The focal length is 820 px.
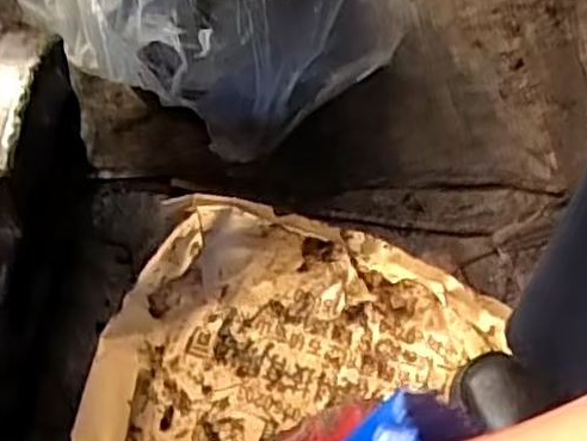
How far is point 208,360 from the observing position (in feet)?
2.409

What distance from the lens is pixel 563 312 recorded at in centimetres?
52.3

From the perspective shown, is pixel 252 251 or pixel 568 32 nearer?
pixel 252 251

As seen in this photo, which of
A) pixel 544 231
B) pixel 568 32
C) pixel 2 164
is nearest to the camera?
pixel 2 164

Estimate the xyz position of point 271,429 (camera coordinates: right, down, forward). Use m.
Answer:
(-0.019, 0.184, 0.713)

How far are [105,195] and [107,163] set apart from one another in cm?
4.0

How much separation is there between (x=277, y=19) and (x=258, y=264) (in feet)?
0.748

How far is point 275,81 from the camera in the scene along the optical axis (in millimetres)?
812

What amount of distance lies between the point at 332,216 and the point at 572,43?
37.2 centimetres

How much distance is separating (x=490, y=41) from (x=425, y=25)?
0.257ft

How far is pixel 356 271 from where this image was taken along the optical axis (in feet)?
2.561

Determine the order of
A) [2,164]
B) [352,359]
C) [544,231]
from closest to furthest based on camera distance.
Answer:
[2,164]
[352,359]
[544,231]

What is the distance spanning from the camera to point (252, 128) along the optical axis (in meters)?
0.843

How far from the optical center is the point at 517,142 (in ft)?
2.938

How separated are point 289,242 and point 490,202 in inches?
8.96

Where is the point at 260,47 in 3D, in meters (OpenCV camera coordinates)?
(-0.031, -0.164, 0.778)

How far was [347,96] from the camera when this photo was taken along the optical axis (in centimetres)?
88.6

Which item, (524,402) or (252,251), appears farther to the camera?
(252,251)

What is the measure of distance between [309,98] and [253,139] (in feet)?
0.236

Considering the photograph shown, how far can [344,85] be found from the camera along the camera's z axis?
837 millimetres

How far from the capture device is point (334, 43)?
80.0 cm

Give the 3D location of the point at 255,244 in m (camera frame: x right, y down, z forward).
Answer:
(-0.036, 0.023, 0.769)

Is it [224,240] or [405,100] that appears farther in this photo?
[405,100]
